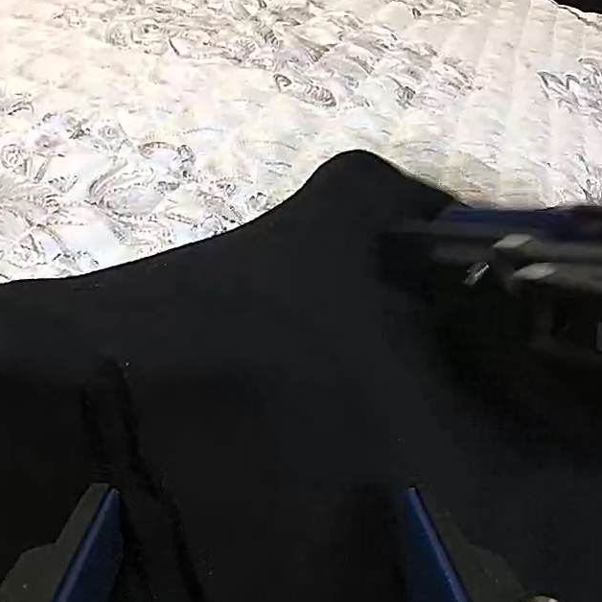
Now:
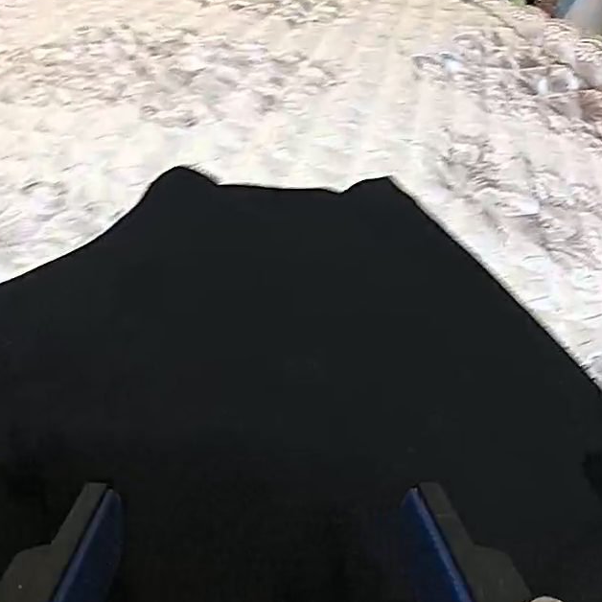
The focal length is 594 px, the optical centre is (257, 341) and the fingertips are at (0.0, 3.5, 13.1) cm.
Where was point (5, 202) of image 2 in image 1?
[118, 160]
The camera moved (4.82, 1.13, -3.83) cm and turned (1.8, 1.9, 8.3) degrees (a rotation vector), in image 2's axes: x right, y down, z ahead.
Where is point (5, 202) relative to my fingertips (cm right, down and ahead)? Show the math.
Match in image 1: (118, 160)
Lens distortion: too large to triangulate
Depth ≈ 25.7 cm
Right of the camera ≈ -11.9 cm
Down from the camera ≈ -6.6 cm
Offset = (right, down, depth) - fingertips = (-11.9, -6.6, 25.7) - (0.0, 3.5, 13.1) = (-11.9, -10.1, 12.6) cm
If I closed now, would that point be between the fingertips? no
